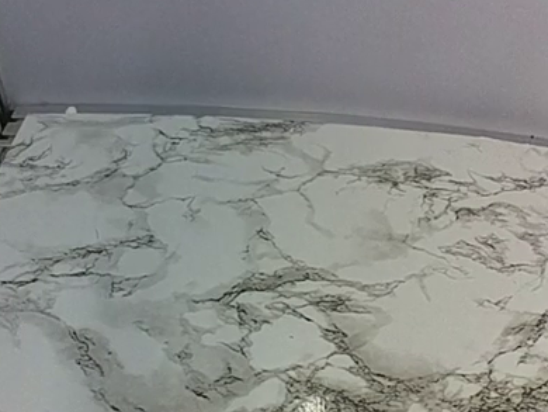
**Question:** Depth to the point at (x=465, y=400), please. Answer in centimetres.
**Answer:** 29.1 cm

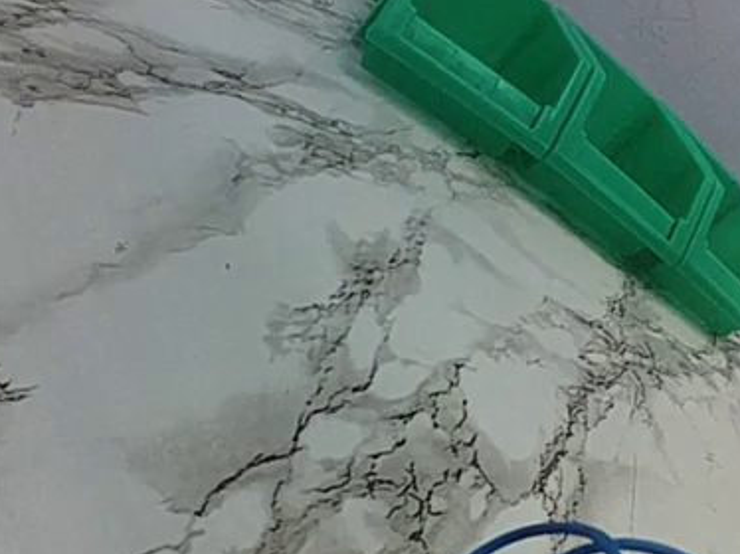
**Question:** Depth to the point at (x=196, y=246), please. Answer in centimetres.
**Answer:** 19.4 cm

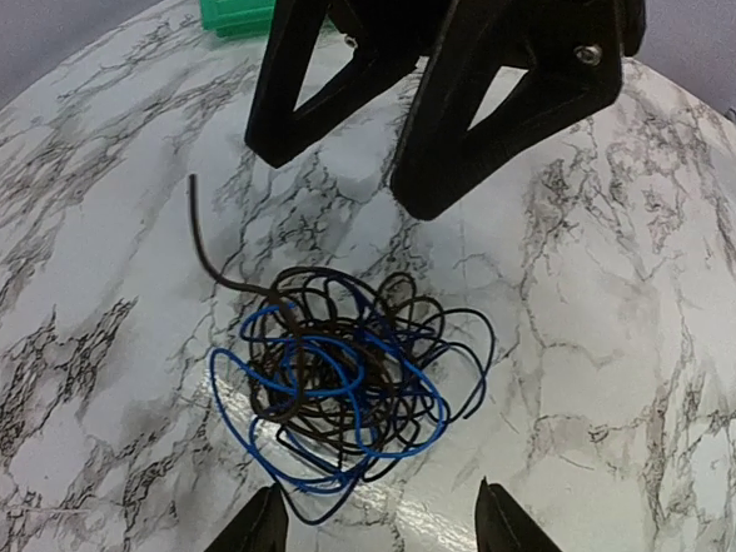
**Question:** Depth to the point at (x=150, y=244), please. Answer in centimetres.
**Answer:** 23.0 cm

